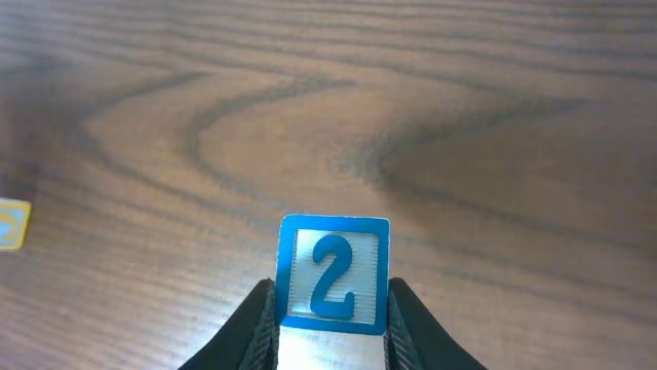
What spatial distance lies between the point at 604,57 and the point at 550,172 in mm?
60

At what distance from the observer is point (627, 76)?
15.2 centimetres

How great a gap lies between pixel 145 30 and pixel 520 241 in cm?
25.4

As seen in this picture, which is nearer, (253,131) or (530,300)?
(530,300)

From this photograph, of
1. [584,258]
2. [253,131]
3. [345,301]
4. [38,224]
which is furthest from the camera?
[38,224]

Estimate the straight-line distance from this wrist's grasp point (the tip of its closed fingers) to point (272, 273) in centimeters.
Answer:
8.9

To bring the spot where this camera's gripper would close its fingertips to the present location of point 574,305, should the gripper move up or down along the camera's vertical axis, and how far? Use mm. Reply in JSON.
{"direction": "down", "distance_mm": 19}

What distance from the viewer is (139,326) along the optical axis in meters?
0.191

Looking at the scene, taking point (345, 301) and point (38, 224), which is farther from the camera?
point (38, 224)

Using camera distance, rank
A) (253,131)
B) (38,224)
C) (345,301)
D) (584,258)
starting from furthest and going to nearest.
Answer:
(38,224) → (253,131) → (584,258) → (345,301)

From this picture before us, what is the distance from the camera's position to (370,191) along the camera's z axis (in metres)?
0.172

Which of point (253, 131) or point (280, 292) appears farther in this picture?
point (253, 131)

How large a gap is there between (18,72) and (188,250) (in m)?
0.192

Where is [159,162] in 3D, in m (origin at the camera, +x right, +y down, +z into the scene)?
(-0.101, -0.013, 0.202)

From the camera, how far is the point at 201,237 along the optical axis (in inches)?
7.47

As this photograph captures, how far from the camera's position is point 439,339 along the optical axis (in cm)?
6.3

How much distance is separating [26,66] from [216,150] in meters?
0.171

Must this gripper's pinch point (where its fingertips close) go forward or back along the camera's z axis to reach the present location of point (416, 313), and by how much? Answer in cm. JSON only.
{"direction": "back", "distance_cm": 2.3}

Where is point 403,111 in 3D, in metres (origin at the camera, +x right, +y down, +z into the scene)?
(0.041, -0.037, 0.173)

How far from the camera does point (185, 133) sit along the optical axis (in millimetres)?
201

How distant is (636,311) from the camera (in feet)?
0.459

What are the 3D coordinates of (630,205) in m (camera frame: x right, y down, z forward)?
(0.134, 0.009, 0.145)

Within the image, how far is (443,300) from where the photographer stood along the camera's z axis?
0.157m

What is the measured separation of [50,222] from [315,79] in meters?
0.195

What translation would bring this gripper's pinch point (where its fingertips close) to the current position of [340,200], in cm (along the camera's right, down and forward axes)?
(0.8, -2.6, 8.0)

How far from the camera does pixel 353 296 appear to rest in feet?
0.275
